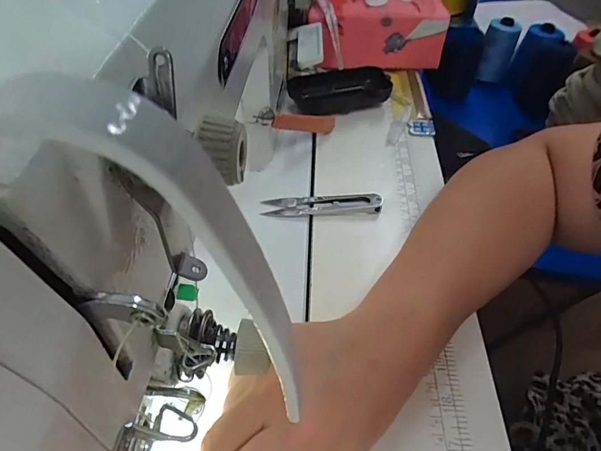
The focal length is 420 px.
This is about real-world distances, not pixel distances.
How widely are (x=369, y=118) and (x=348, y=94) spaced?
3.9 cm

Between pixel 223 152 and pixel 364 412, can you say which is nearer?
pixel 223 152

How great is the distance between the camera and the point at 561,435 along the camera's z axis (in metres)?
0.387

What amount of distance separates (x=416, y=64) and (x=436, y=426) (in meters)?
0.423

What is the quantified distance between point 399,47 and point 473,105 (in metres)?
0.372

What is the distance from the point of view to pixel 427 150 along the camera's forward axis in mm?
425

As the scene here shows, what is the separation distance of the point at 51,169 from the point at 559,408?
48.5 cm

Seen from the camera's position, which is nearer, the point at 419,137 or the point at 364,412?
the point at 364,412

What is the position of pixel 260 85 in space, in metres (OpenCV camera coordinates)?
(-0.031, -0.109, 0.330)

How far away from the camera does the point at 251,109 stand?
0.341 meters

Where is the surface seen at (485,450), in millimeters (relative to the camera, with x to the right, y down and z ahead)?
(149, 181, 337)

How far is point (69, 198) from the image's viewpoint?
83 mm

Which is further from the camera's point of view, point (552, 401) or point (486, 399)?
point (552, 401)

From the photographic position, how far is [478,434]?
338mm

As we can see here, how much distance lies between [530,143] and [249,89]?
222 millimetres

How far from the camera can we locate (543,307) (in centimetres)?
52.3

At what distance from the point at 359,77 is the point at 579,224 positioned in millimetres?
288

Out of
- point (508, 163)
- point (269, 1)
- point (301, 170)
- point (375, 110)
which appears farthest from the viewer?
point (375, 110)

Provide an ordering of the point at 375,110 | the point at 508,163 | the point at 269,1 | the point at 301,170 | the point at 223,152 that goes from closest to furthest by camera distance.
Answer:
the point at 223,152 < the point at 269,1 < the point at 508,163 < the point at 301,170 < the point at 375,110

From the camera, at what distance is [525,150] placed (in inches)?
12.65

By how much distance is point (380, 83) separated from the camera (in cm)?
48.6

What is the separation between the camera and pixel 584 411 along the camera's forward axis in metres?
0.396

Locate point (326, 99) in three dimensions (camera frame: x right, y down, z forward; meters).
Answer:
(0.029, -0.139, 0.464)
